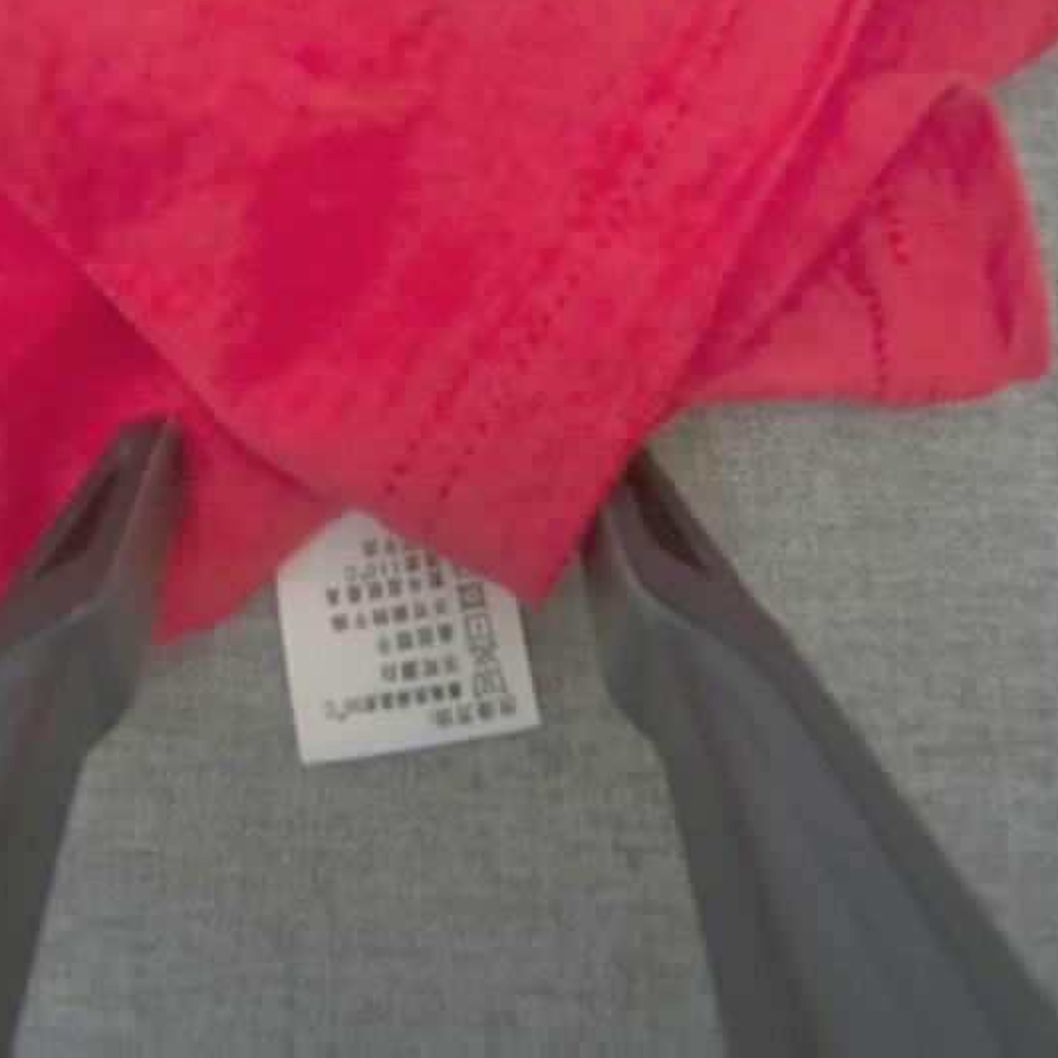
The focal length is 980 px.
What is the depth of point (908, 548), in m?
0.107
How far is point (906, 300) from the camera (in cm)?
11.1
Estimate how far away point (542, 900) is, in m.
0.103
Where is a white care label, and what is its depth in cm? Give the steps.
Pixel: (399, 628)
Endpoints: (284, 648), (519, 609)
Apparent size = sqrt((519 - 284)^2 + (648 - 609)^2) = 238 px
Real size: about 2.7 cm
Distance = focal length * real size / apparent size = 980 * 2.7 / 238 = 11.1 cm
